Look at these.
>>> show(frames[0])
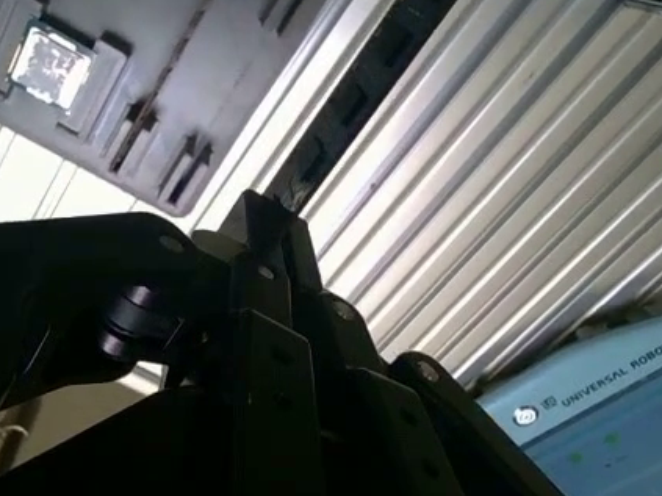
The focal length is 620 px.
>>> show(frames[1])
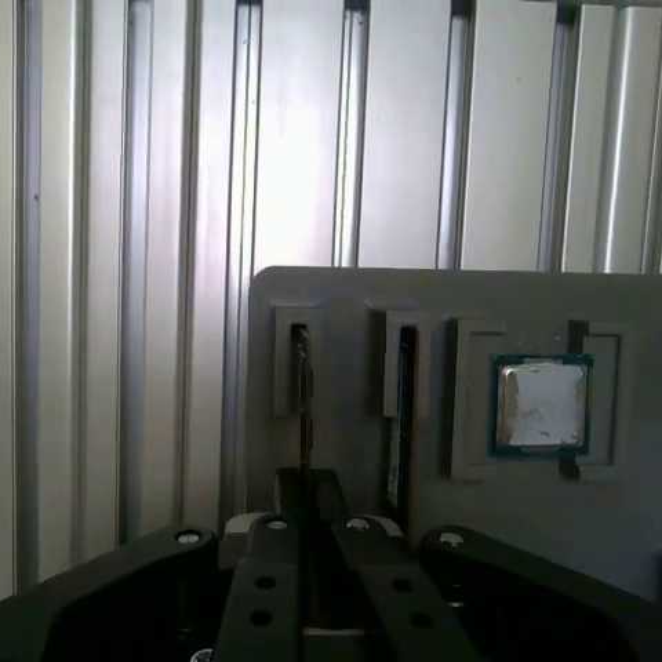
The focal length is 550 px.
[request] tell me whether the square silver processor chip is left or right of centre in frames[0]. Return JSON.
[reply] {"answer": "left"}
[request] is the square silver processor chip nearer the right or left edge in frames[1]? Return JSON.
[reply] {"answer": "right"}
